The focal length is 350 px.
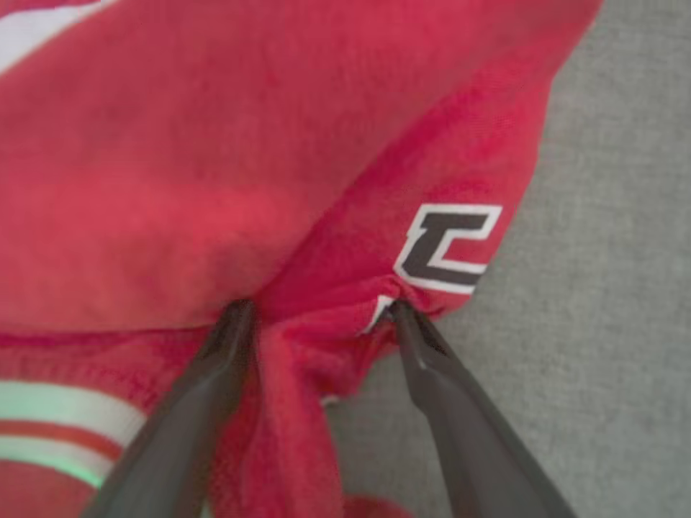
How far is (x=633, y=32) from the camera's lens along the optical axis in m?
0.10

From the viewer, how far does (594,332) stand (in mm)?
94

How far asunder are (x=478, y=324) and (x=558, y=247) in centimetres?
3.0

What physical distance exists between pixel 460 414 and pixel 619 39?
111mm

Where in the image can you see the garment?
(158, 144)

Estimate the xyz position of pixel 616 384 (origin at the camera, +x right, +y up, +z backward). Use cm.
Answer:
(7.2, -3.3, -9.3)

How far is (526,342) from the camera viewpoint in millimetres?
94

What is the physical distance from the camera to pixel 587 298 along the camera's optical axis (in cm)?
9.4

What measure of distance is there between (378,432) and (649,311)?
80mm

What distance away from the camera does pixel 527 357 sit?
94 mm

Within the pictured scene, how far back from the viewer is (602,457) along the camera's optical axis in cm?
9.2

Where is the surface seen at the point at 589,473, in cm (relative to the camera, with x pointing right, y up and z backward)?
(6.6, -5.8, -9.2)

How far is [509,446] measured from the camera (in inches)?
2.40

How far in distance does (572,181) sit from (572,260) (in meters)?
0.02

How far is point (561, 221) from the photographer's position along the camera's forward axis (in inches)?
3.78
